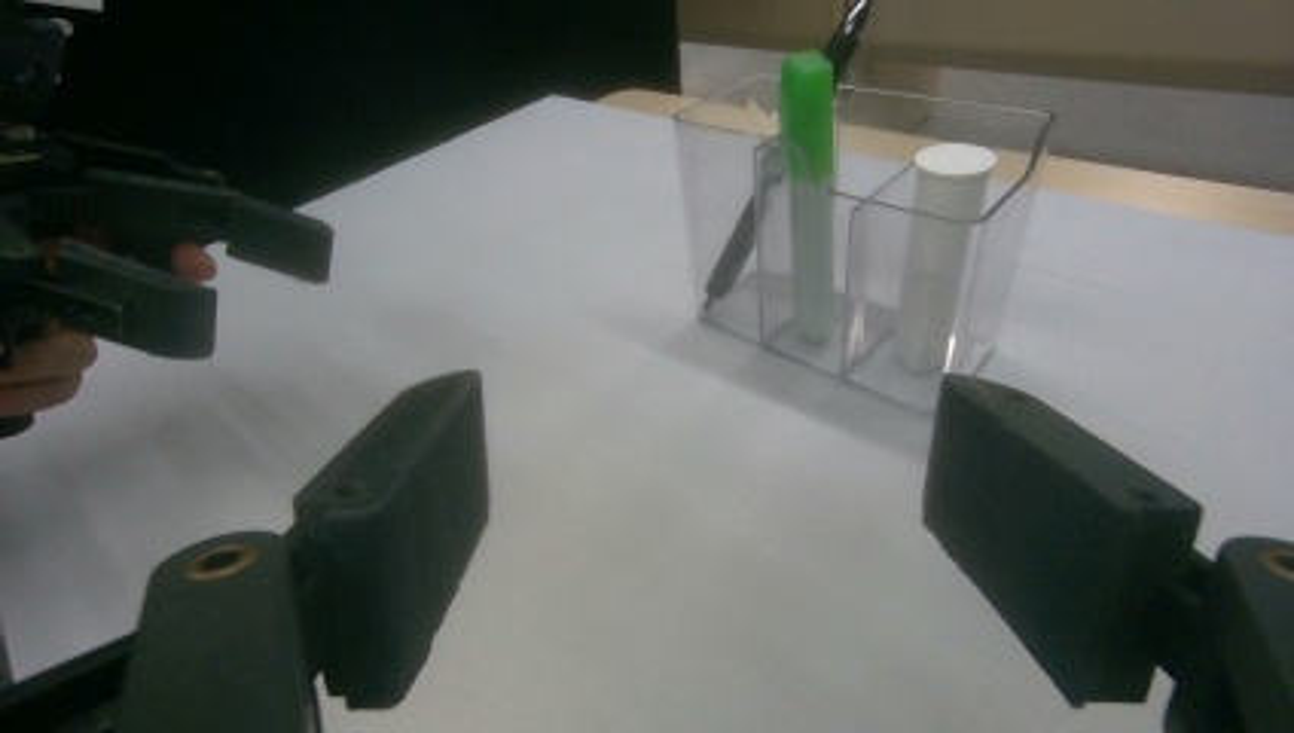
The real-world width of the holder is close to 13.0 centimeters.
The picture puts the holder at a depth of 24.9 centimeters.
